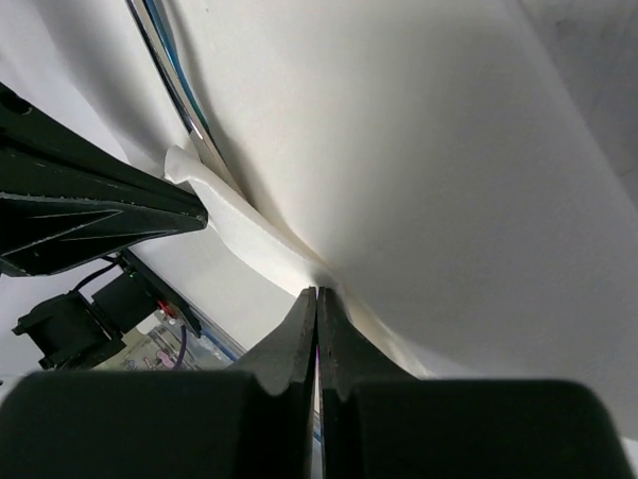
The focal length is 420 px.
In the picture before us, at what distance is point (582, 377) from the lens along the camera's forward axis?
90 mm

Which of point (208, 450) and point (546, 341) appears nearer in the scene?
point (208, 450)

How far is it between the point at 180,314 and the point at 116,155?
10.31 inches

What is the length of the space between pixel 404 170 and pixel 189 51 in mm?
76

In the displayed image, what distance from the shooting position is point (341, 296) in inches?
5.96

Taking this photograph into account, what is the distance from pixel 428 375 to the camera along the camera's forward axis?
14.5 centimetres

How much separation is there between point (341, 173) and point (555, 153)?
5.3cm

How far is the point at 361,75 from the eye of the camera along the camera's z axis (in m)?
0.082

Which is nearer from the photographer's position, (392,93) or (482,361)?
(392,93)

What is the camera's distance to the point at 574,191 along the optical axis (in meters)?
0.066

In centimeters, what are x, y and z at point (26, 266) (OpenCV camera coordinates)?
(-12.8, 1.2, 18.0)

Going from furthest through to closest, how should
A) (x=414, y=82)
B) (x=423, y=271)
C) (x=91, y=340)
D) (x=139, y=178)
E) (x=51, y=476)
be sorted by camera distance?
1. (x=91, y=340)
2. (x=139, y=178)
3. (x=423, y=271)
4. (x=414, y=82)
5. (x=51, y=476)

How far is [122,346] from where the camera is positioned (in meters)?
0.498

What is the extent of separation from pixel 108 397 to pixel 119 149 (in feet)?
0.825

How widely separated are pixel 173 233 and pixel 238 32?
0.120 m

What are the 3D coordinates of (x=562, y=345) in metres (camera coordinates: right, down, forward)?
(0.053, 0.023, 0.089)

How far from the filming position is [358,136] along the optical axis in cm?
9.4

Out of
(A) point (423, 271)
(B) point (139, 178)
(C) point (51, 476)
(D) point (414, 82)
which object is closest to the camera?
(C) point (51, 476)

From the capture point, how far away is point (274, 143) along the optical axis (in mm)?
120

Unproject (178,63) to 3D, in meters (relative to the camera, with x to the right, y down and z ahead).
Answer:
(-0.043, -0.054, 0.129)

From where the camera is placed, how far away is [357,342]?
0.093 m
